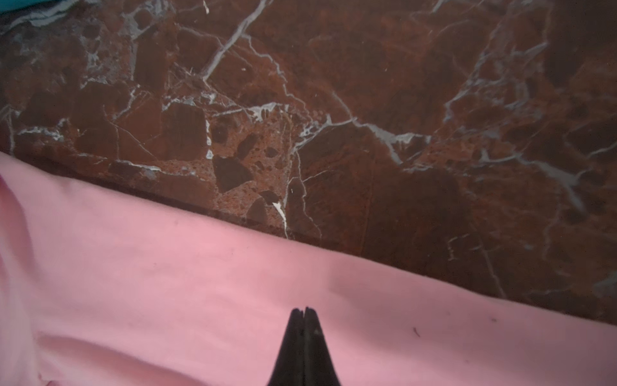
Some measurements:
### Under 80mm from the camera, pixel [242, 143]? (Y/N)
N

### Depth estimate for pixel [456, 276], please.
116mm

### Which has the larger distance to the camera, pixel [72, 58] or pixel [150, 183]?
pixel [72, 58]

